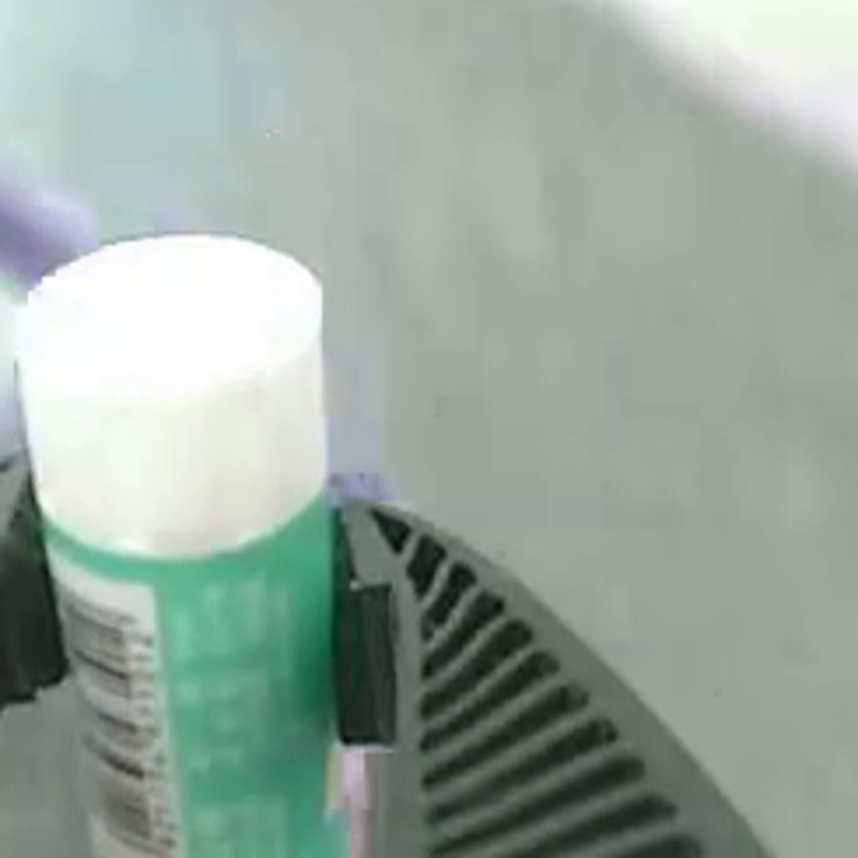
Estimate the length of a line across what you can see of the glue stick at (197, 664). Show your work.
Real size ~ 2.0 cm
Edge pixels: (71, 671), (329, 658)
Size in pixels = sqrt((329 - 71)**2 + (671 - 658)**2) = 258 px
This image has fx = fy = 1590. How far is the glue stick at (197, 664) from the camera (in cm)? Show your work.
Depth = focal length * real size / size in pixels = 1590 * 2.0 / 258 = 12.3 cm
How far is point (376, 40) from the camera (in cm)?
57.2
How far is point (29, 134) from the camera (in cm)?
53.4
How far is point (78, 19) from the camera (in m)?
0.581
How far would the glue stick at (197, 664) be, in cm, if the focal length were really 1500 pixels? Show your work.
Depth = focal length * real size / size in pixels = 1500 * 2.0 / 258 = 11.6 cm
